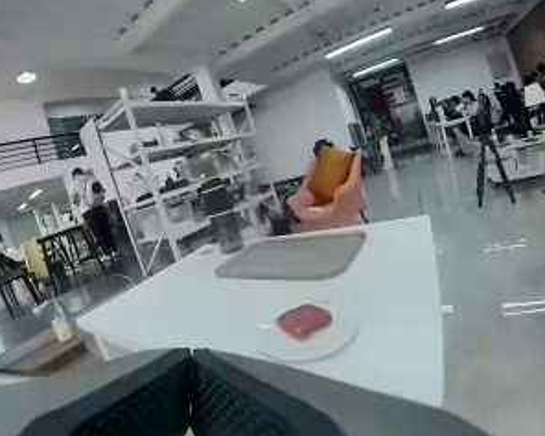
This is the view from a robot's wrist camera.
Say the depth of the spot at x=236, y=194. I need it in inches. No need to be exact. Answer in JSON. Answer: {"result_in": 138}
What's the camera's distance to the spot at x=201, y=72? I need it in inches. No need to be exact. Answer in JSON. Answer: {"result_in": 148}
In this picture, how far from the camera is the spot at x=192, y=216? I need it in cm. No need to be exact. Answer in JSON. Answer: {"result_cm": 255}
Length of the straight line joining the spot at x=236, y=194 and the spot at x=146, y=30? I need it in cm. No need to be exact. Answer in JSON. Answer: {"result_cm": 217}
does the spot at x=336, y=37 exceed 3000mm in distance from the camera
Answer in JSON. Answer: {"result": true}
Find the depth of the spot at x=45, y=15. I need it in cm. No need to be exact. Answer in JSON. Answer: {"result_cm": 156}
